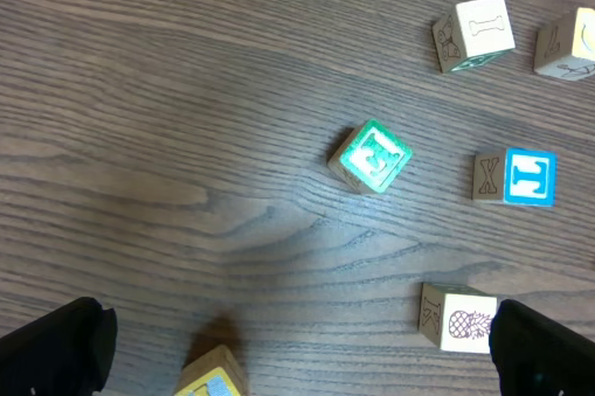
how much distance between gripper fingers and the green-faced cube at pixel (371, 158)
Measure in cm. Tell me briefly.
Around 12.4 centimeters, I'd say.
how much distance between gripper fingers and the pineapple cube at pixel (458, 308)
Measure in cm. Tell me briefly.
Around 14.5 centimeters, I'd say.
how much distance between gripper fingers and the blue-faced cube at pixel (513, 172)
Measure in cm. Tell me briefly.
Around 17.5 centimeters, I'd say.
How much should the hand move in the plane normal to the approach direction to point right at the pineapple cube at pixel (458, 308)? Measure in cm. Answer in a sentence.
The gripper should go 9.1 centimeters right and 7.6 centimeters down.
